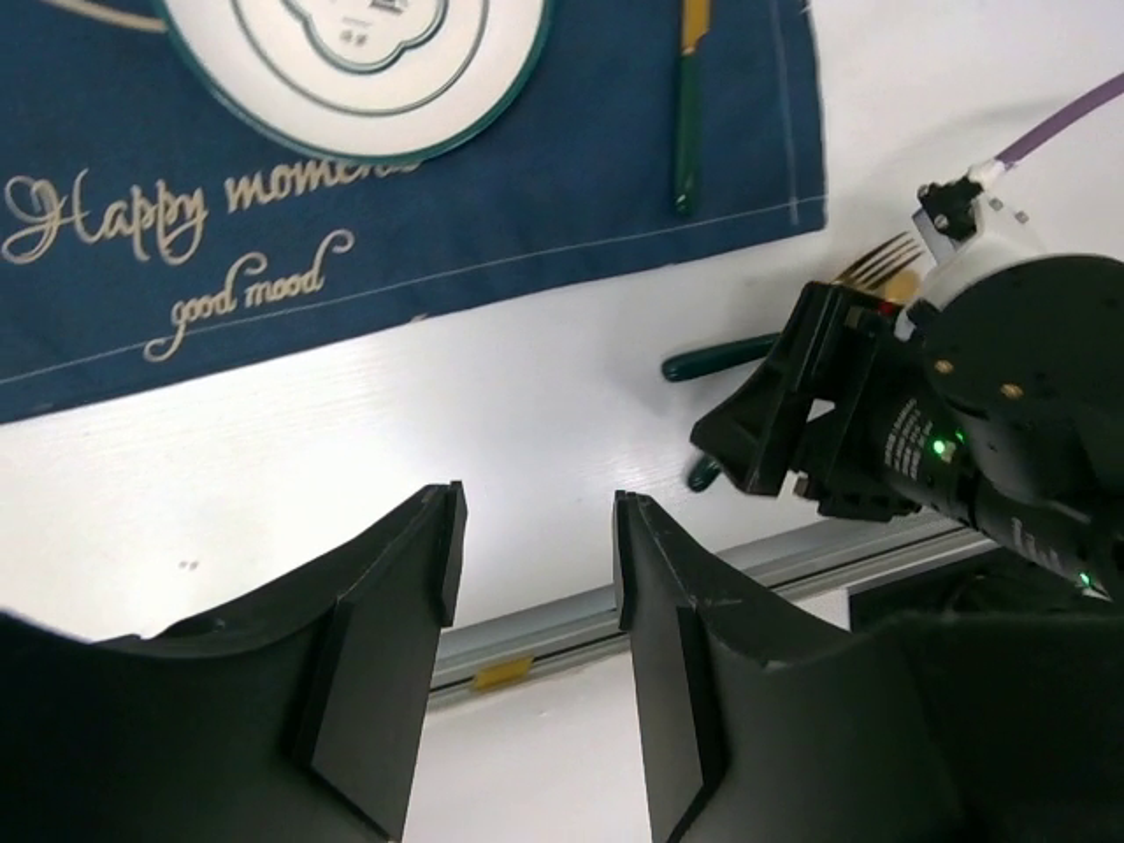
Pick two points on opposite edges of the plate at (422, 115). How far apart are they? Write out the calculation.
Physical size ≈ 14.5 cm
Edge pixels: (206, 82), (524, 82)
Apparent size = 524 − 206 = 318 px
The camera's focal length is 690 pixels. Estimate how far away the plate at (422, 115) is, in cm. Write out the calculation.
Distance = focal length × physical size / apparent size = 690 × 14.5 / 318 = 31.5 cm
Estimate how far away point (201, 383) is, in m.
0.350
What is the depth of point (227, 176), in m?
0.328
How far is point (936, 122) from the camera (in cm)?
40.8
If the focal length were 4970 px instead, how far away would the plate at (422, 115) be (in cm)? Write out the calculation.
Distance = focal length × physical size / apparent size = 4970 × 14.5 / 318 = 226.6 cm
